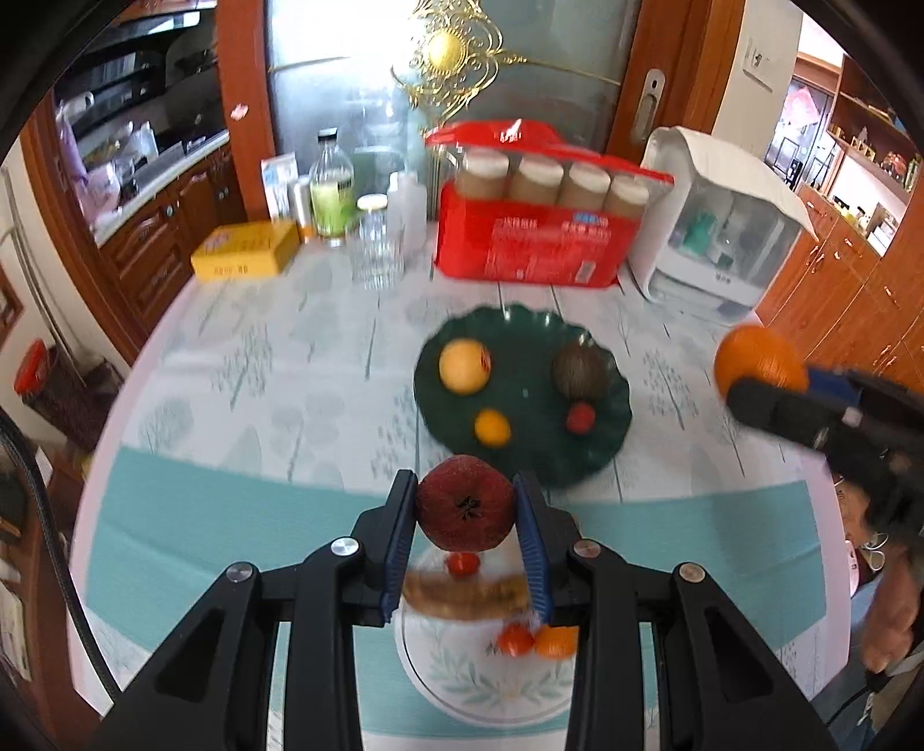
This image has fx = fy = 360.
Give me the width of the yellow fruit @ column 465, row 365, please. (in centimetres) 5.3 centimetres
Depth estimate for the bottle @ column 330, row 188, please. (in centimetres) 45.7 centimetres
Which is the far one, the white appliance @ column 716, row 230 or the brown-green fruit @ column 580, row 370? the white appliance
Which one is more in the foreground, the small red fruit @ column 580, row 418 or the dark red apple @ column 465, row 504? the dark red apple
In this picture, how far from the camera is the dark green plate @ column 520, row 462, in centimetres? 34.0 centimetres
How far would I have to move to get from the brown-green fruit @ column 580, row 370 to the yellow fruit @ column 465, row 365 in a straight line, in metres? 0.120 metres
